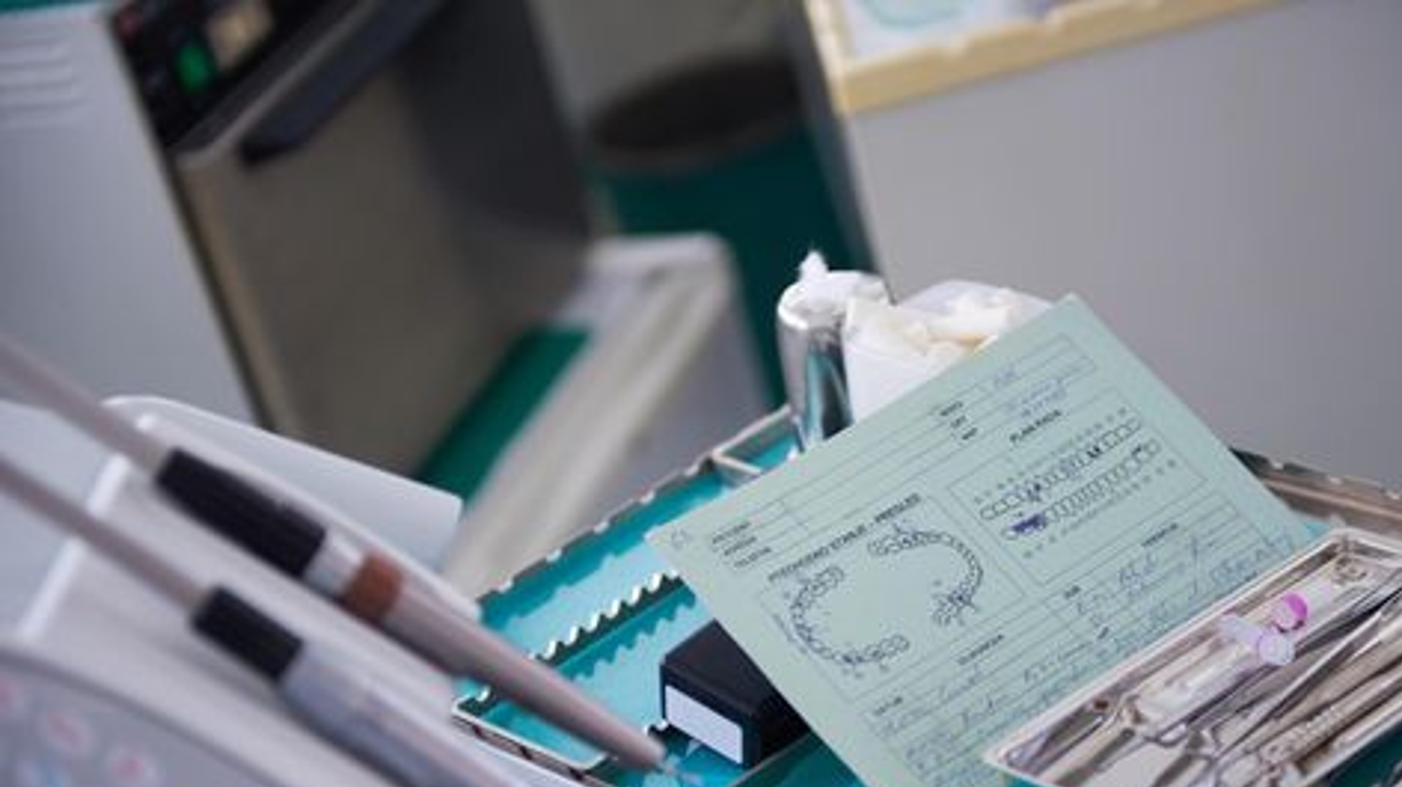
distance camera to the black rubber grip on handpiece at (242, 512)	89.9 centimetres
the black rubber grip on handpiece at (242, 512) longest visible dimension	5.0 centimetres
